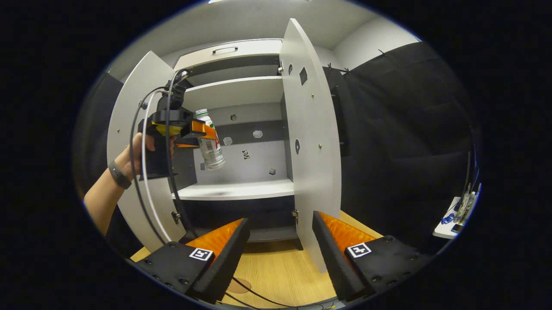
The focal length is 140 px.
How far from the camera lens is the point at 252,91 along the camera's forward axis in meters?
0.514

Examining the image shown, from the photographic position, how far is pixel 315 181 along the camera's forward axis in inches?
10.01

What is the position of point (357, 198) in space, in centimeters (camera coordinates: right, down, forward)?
(67.2, 37.3, 95.6)

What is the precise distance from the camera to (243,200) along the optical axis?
75.2 centimetres

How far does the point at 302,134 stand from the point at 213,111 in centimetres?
60.9

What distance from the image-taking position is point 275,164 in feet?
2.479

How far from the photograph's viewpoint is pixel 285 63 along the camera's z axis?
1.186ft

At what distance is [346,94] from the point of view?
3.082 ft

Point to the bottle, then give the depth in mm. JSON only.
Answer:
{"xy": [210, 144], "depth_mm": 348}

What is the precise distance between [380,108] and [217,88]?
101.0 cm

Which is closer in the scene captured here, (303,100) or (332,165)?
(332,165)

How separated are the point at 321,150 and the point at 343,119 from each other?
0.934m

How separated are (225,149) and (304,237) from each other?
60.8cm

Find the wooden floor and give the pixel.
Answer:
[276, 267]

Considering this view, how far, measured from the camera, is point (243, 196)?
0.435 metres

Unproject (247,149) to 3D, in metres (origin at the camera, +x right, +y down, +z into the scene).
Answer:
(-0.155, -0.055, 0.730)

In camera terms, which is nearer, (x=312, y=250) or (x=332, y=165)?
(x=332, y=165)

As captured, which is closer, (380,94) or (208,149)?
(208,149)

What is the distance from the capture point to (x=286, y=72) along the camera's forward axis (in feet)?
1.193
